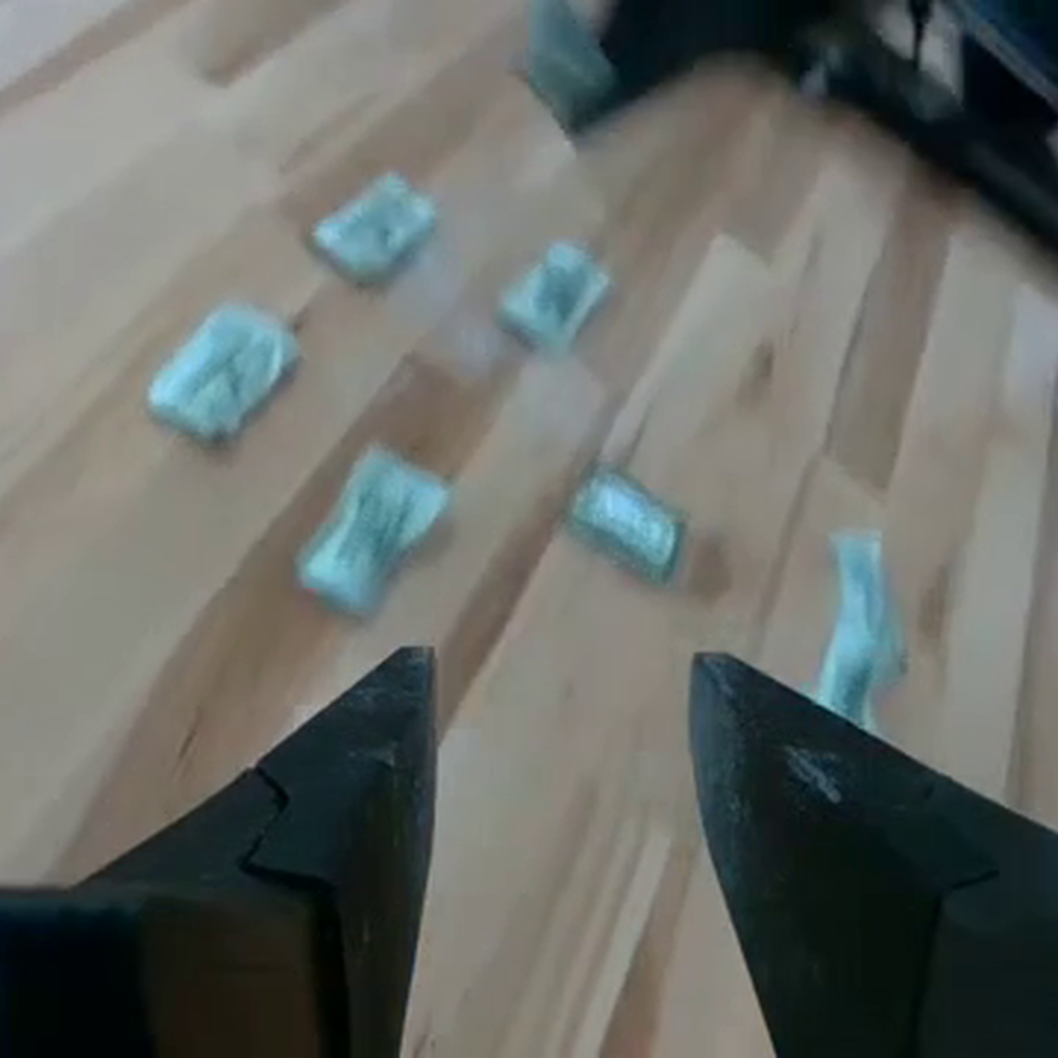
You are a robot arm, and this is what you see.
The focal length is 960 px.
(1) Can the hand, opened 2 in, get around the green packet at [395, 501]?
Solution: yes
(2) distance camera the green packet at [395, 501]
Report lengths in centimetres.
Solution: Around 34.4 cm.
